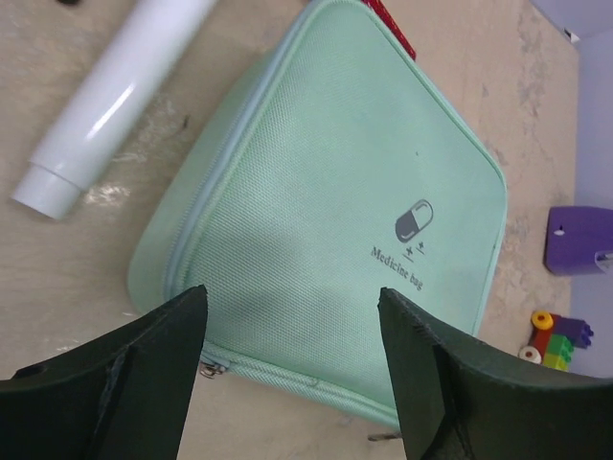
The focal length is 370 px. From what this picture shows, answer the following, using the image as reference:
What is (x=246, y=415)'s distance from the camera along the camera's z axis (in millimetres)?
286

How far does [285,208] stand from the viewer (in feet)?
0.622

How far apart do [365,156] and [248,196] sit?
82 mm

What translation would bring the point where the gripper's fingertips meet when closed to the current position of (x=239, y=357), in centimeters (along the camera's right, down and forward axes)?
(-2.6, 3.5, 2.8)

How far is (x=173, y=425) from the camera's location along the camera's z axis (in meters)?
0.110

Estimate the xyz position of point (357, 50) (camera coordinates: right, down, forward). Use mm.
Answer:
(27, -109, 221)

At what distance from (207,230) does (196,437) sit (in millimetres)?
178

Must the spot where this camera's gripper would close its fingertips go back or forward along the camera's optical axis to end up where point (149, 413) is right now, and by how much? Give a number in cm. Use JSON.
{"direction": "back", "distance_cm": 5.4}

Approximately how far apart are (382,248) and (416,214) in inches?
1.56

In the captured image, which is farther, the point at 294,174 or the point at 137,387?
the point at 294,174

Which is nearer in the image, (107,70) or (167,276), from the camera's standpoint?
(167,276)

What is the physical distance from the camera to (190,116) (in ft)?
0.842

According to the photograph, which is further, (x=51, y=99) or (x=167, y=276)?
(x=51, y=99)

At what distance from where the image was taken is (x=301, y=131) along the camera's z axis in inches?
7.74

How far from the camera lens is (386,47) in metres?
0.235

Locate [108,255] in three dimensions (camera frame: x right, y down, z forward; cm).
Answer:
(-12.5, 1.4, 22.7)

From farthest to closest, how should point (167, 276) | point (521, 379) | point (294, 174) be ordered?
point (294, 174) → point (167, 276) → point (521, 379)

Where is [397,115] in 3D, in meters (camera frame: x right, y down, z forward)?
(0.055, -0.076, 0.242)

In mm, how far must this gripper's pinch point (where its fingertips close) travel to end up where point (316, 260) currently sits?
53

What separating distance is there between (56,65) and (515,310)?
0.605 m

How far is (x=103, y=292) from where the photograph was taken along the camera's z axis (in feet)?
0.742

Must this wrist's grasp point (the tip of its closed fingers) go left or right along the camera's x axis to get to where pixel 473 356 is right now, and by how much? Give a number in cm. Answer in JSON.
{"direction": "right", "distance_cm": 4.3}

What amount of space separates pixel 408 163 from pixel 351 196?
0.057 m

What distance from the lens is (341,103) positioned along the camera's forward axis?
8.40 inches

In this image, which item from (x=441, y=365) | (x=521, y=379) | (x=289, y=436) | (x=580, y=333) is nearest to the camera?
(x=521, y=379)

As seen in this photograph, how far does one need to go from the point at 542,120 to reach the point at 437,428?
668 mm

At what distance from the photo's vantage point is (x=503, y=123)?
52.6 centimetres
